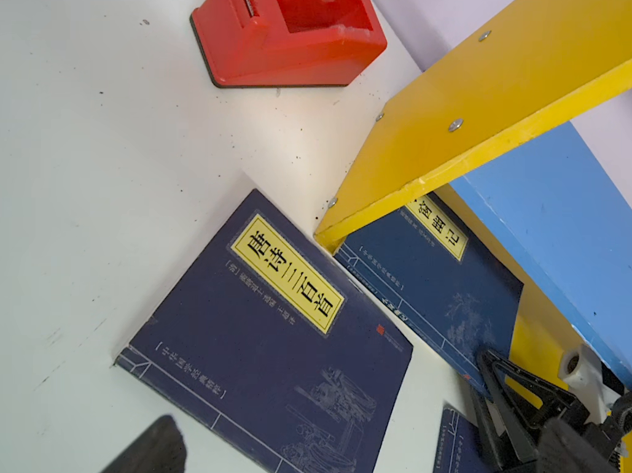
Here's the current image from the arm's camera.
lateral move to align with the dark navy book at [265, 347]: 6.5 centimetres left
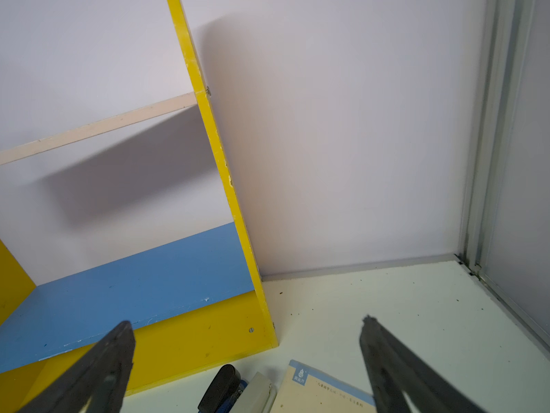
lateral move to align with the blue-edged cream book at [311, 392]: 9.3 centimetres right
